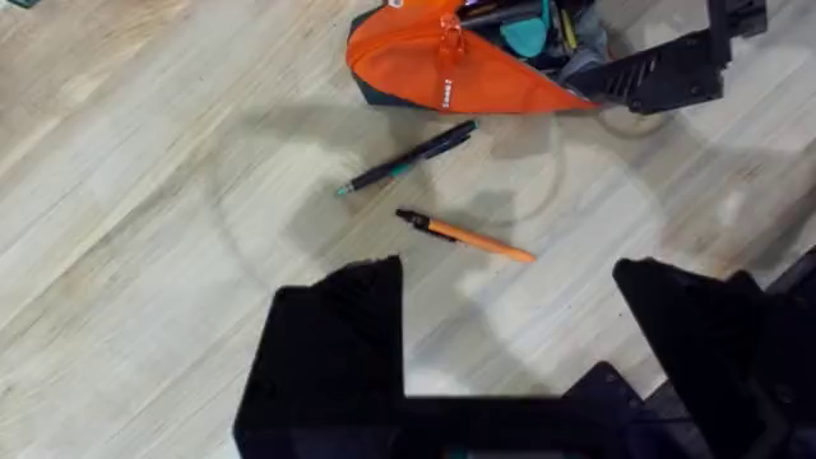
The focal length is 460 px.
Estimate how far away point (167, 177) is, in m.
0.413
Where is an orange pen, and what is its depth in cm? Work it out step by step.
Pixel: (429, 225)
Opposite edges: (397, 214), (533, 260)
Size in the image = sqrt((533 - 397)^2 + (260 - 214)^2) = 144 px
Real size ≈ 14.2 cm
Depth = focal length * real size / size in the image = 460 * 14.2 / 144 = 45.4 cm
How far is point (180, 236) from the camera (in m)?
0.421
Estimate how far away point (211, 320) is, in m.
0.435
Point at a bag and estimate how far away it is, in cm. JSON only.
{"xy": [431, 68], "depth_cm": 36.9}
